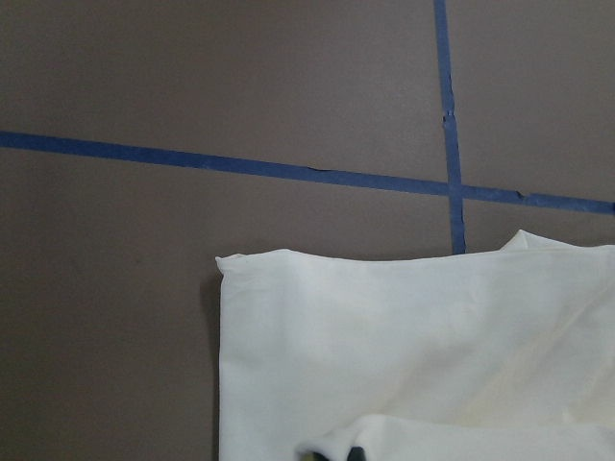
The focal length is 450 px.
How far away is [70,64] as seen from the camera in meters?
0.28

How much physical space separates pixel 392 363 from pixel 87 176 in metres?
0.21

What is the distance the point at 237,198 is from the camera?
0.28 m

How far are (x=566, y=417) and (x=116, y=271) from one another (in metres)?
0.28

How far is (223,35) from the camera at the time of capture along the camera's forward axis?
1.016 feet

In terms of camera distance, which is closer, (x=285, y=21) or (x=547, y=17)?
(x=285, y=21)

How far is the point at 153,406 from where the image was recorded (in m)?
0.23

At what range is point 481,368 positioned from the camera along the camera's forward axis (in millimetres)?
260

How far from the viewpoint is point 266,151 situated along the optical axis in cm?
28.9

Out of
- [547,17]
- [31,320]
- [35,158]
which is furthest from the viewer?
[547,17]

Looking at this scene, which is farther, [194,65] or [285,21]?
[285,21]

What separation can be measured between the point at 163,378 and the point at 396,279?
142 mm

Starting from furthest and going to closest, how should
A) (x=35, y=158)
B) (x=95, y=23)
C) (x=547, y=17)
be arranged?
(x=547, y=17), (x=95, y=23), (x=35, y=158)

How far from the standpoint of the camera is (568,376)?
0.27m

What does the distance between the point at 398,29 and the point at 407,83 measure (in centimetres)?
4.8

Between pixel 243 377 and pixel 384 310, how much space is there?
0.09 m

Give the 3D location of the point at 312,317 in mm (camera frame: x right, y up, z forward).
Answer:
(3, -47, 250)

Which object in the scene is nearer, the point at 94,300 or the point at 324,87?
the point at 94,300

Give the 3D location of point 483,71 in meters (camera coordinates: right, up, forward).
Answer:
(0.134, 0.123, 0.340)

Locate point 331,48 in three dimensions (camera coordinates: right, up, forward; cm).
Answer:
(1.7, 13.3, 32.2)

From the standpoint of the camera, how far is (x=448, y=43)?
0.34 m

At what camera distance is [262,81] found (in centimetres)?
30.4

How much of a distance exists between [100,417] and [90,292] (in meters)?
0.07
